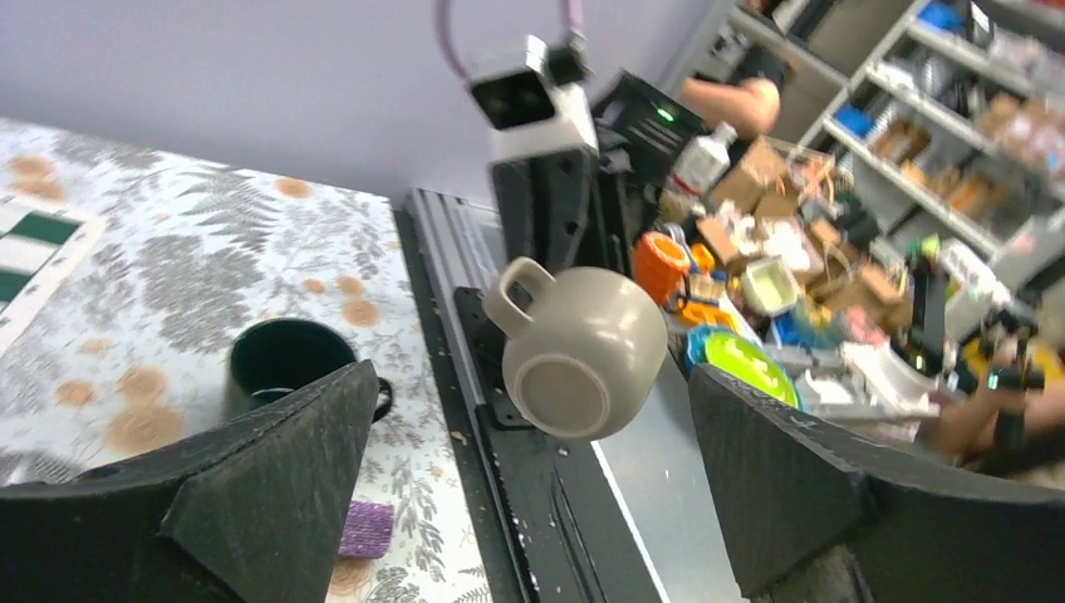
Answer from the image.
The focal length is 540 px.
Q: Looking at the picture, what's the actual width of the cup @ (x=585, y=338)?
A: 0.063 metres.
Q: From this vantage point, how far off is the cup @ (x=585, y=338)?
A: 0.202 metres.
